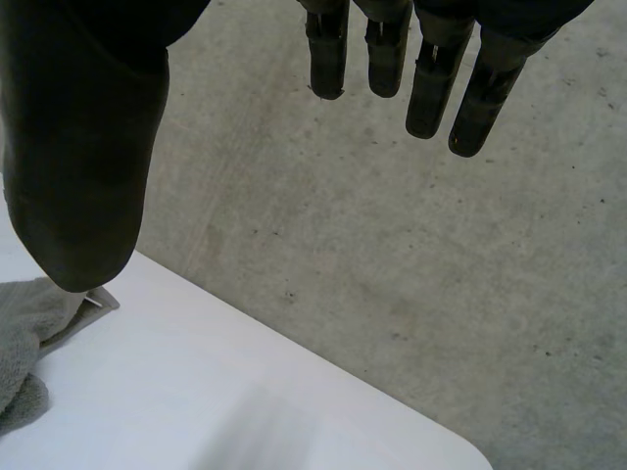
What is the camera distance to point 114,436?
402 millimetres

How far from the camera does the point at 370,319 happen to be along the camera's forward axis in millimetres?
697

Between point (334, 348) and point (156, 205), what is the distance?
0.439m

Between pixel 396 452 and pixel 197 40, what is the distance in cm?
75.8

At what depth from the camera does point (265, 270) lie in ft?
2.380

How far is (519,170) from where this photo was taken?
0.611 meters

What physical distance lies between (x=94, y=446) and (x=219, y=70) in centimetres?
59.3

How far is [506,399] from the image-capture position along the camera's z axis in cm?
66.8

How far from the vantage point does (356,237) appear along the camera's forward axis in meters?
0.681

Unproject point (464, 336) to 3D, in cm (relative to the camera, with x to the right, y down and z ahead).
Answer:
(26.8, 18.1, 66.6)

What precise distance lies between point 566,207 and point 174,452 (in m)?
0.645

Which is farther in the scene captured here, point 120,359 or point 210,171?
point 210,171

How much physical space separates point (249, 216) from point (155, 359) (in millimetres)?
294

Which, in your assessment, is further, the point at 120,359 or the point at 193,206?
the point at 193,206

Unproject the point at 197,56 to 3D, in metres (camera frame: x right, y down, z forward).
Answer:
(-0.203, -0.317, 0.693)

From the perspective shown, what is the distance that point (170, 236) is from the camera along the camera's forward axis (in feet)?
2.477

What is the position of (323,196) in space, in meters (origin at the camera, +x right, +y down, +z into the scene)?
(0.024, -0.063, 0.683)

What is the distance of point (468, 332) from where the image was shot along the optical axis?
66.4cm

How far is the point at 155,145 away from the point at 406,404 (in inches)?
26.63

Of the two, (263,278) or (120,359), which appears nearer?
(120,359)

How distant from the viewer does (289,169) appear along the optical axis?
689mm
